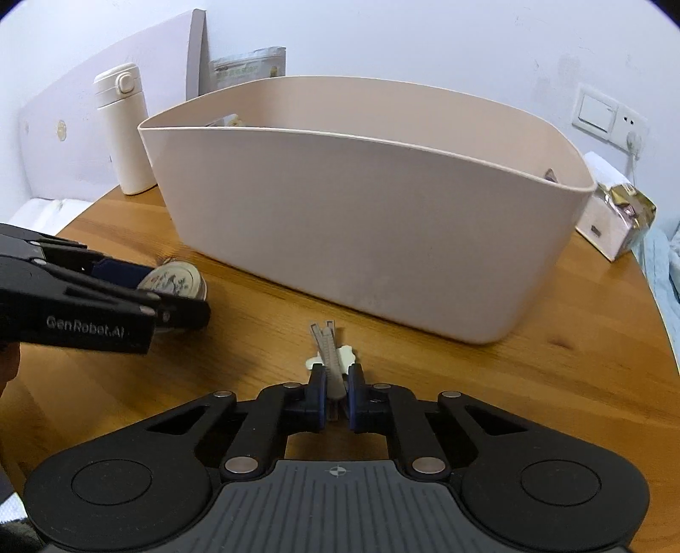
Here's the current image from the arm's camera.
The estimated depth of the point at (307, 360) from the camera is 0.176 m.
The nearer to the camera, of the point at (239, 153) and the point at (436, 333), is the point at (239, 153).
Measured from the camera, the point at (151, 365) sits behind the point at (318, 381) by 0.065 m.
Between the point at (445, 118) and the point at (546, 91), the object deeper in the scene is the point at (546, 91).
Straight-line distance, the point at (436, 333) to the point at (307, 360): 0.077 m.
